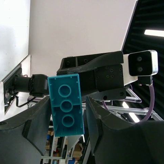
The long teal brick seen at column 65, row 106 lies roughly 1 cm from the fingertips.
